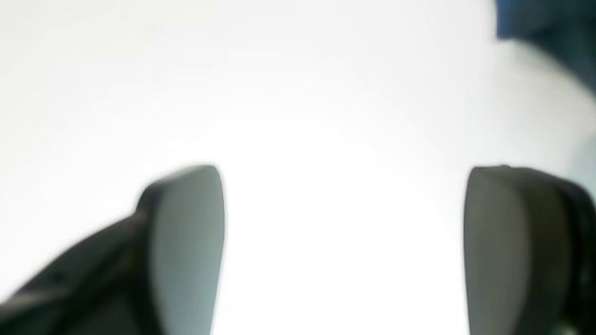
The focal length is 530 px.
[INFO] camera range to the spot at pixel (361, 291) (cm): 21
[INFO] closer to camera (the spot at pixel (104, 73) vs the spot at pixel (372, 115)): spot at pixel (372, 115)
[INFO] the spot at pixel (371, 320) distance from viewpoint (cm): 21
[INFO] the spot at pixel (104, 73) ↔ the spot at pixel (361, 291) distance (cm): 18
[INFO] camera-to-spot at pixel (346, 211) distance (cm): 22
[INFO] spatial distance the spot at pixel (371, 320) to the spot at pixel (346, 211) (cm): 5
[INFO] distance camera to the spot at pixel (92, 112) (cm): 30
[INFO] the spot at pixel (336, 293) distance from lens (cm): 22
